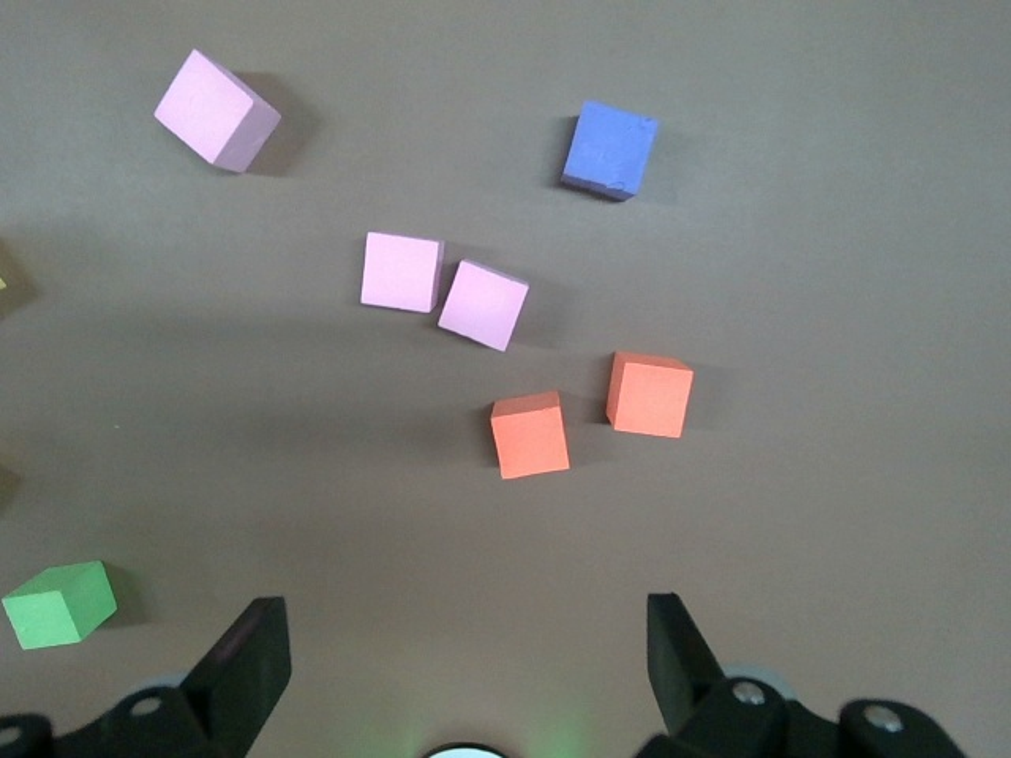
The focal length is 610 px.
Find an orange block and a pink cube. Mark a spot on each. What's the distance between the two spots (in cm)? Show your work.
Orange block: at (528, 427), depth ≈ 53.9 cm
Pink cube: at (402, 264), depth ≈ 50.8 cm
Difference across the image ≈ 17.4 cm
Depth difference = 53.9 − 50.8 = 3.1 cm
Straight-line distance = √(difference across the image² + depth difference²) = √(17.4² + 3.1²) = 17.7 cm
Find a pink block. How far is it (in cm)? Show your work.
Location: (209, 106)
Edge pixels: (191, 147), (241, 80)
Span in pixels = √((241 − 191)² + (147 − 80)²) = 84 px
Real span ≈ 6.8 cm
Depth = focal length × real span ÷ span in pixels = 610 × 6.8 ÷ 84 = 49.4 cm
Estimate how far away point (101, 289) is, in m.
0.58
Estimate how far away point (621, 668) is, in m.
0.66
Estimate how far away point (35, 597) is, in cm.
59.2
